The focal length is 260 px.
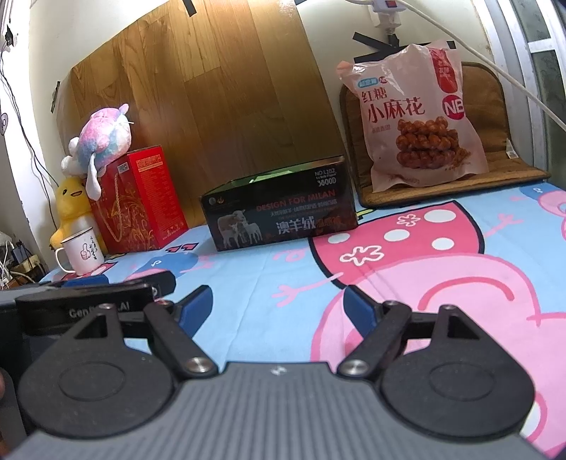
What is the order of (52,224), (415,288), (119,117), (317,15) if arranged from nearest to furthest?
(415,288) < (317,15) < (119,117) < (52,224)

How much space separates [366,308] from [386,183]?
1.172ft

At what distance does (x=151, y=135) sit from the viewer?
541 millimetres

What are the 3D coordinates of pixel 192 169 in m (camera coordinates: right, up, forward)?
(-0.186, 0.126, 0.552)

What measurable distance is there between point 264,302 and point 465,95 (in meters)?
0.515

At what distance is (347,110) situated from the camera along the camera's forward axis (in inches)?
17.72

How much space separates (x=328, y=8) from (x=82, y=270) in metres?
0.747

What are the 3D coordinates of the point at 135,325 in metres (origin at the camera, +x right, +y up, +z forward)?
(-0.052, -0.036, 0.082)

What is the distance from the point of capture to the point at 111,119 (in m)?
0.456

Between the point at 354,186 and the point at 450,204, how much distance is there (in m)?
0.223

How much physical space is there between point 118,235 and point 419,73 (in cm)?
66.9

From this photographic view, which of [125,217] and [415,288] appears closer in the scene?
[415,288]

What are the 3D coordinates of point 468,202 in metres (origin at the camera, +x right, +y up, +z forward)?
(0.249, 0.031, 0.276)

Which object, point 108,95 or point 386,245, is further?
point 108,95

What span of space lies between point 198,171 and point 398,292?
0.484 m

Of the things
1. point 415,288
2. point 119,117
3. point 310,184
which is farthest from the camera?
point 119,117

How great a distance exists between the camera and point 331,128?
46.9 cm

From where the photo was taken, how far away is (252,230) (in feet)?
1.154

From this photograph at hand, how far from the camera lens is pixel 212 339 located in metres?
0.196

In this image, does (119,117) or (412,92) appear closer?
(412,92)

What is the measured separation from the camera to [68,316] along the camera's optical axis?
103mm

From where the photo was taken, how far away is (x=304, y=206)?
0.324 m

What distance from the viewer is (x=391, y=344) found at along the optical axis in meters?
0.065
